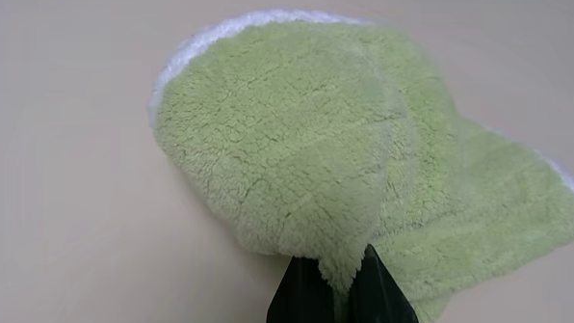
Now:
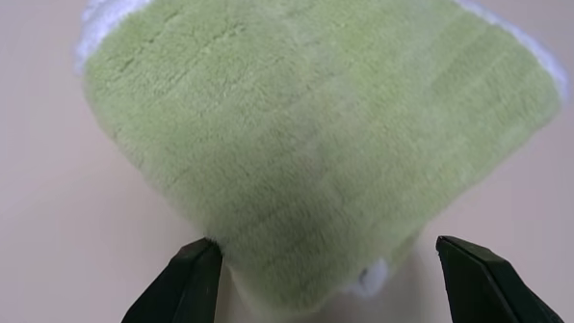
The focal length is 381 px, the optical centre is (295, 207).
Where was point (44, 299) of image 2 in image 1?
out of view
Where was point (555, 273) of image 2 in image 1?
out of view
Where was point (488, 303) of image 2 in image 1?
on the gripper
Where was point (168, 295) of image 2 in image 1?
on the gripper
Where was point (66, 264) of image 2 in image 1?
out of view
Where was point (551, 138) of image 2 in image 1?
[566, 279]
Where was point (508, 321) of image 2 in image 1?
on the gripper
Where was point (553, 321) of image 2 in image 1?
on the gripper
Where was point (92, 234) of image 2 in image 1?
out of view
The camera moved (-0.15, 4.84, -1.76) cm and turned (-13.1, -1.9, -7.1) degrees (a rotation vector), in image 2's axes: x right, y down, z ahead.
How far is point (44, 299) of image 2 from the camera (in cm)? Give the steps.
Same point in image 1: out of view, so can't triangulate
Depth by eye ~ 13.9 cm
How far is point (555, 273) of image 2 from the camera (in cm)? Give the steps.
Same point in image 1: out of view, so can't triangulate
Depth by eye ~ 17.4 cm
